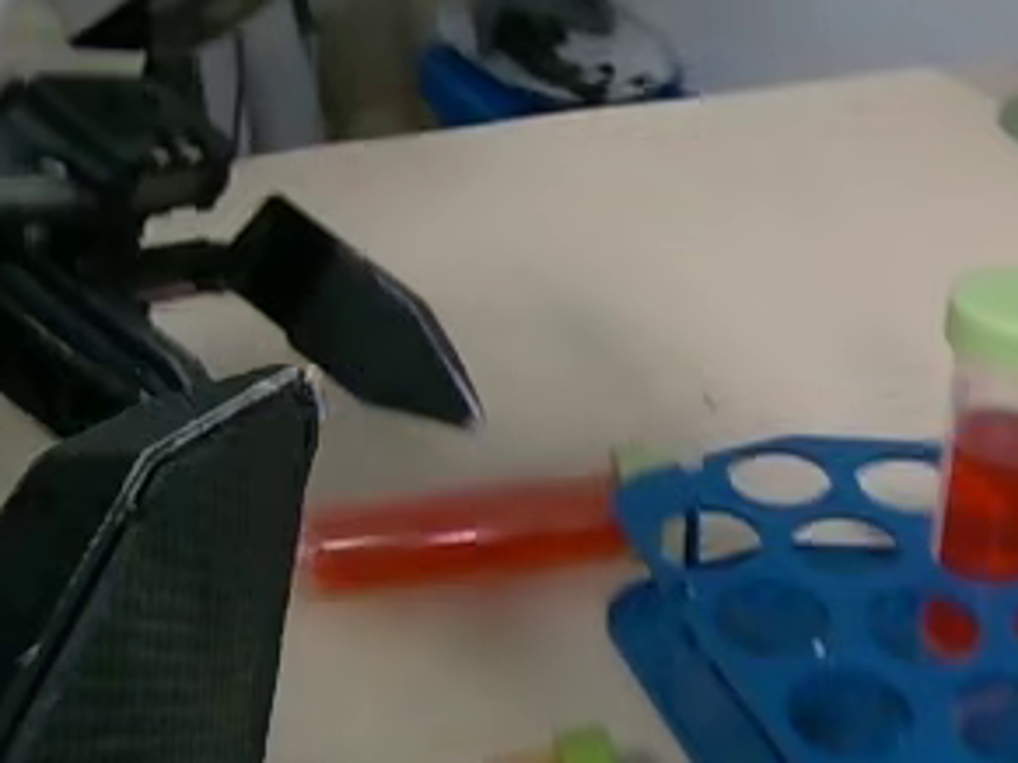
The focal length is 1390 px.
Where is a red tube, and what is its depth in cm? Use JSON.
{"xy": [463, 530], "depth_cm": 40.4}
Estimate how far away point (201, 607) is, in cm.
7.8
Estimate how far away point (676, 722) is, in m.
0.351
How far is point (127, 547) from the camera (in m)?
0.070
